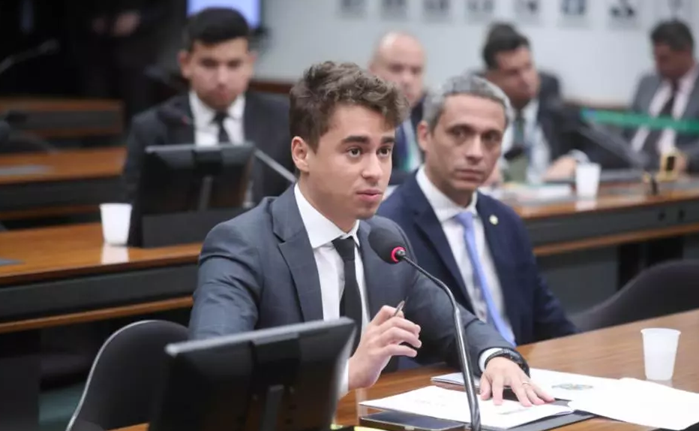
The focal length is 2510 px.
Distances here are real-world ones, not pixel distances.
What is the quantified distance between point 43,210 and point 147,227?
8.54ft

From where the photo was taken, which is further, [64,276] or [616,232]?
[616,232]

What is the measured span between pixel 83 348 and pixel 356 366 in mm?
3198

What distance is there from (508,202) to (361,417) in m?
5.11

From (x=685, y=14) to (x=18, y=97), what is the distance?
606 cm

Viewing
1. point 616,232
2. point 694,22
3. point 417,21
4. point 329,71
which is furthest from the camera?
point 417,21

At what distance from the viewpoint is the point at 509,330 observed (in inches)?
253

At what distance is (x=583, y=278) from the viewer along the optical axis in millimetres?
9459

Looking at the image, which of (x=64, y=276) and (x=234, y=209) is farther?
(x=234, y=209)

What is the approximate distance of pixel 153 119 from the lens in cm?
942

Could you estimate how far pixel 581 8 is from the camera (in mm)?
15488

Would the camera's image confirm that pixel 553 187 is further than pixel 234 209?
Yes

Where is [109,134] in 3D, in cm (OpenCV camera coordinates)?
(-158, -54, 1655)

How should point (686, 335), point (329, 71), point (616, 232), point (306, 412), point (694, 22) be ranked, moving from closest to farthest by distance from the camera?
point (306, 412)
point (329, 71)
point (686, 335)
point (616, 232)
point (694, 22)

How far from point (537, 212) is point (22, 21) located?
41.9ft

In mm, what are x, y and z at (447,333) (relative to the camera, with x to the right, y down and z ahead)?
(203, 245, 5203)

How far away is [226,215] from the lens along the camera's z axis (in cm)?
780

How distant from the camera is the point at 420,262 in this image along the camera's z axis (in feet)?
20.9

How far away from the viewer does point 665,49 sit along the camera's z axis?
13.7m

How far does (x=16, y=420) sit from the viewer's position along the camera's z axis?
6.48 m

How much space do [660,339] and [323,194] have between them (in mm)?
720

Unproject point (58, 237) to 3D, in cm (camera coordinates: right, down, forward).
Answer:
(-89, 7, 767)

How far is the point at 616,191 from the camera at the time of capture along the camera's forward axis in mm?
10318
